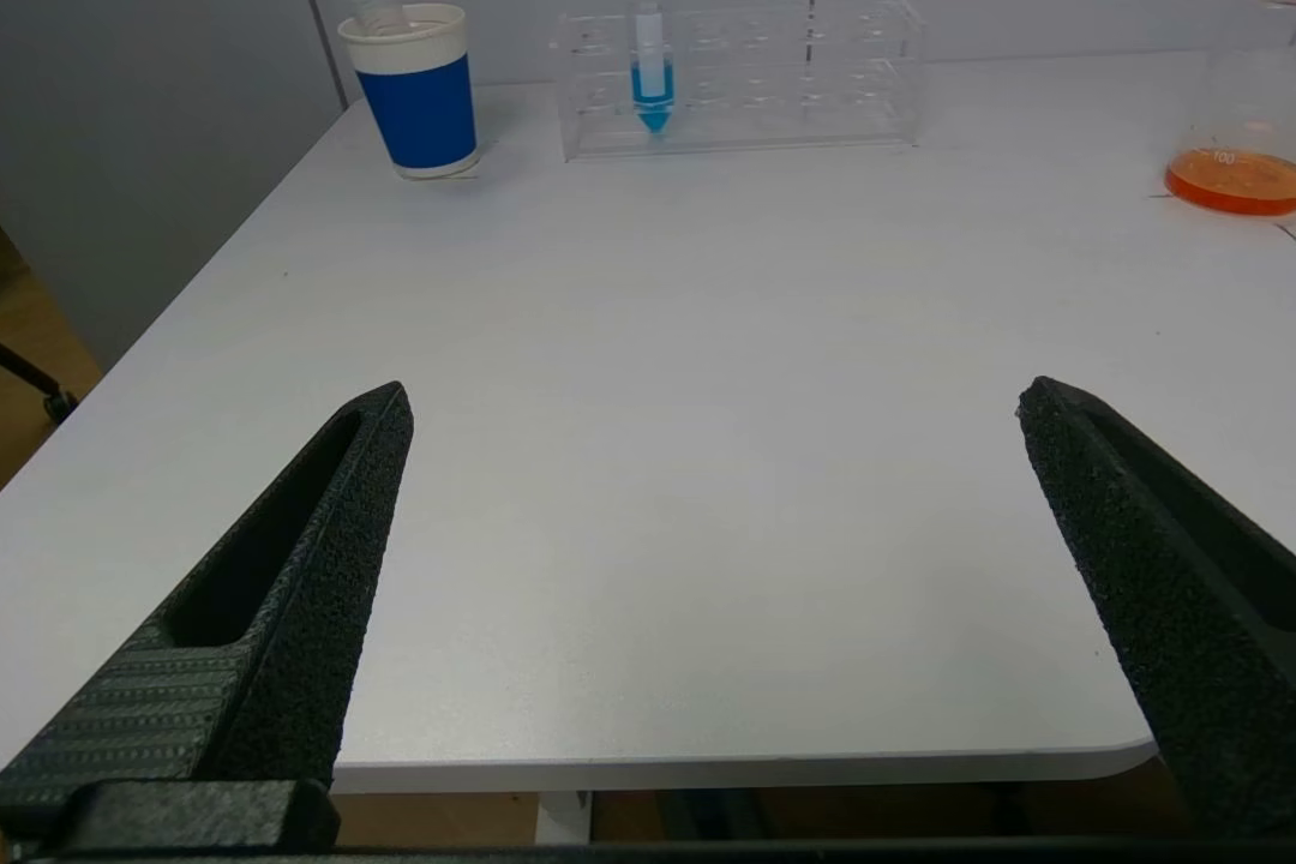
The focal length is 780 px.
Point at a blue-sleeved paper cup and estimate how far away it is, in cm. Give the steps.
Position in the image: (413, 64)
Edge pixels: (369, 104), (470, 79)
Apparent size = √((470 - 369)² + (104 - 79)²) = 104 px
Actual size ≈ 6.5 cm
Distance = focal length × actual size / apparent size = 780 × 6.5 / 104 = 48.8 cm
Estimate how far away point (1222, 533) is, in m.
0.087
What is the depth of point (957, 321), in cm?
36.3
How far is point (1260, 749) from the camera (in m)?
0.071
